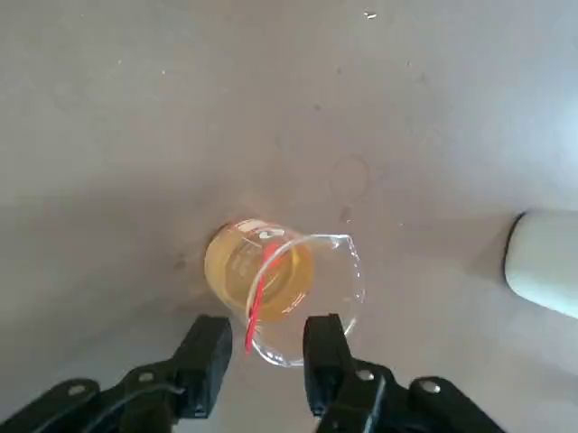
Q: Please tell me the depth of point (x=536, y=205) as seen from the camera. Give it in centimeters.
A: Approximately 47.0 centimeters.
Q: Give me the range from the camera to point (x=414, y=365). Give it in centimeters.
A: Depth: 40.2 centimeters.
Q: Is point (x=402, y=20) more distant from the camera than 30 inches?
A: nope
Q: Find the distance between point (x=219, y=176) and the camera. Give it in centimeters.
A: That's 25.6 centimeters.
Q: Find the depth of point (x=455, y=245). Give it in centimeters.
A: Somewhere near 40.1 centimeters.
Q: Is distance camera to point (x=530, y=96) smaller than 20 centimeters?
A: nope
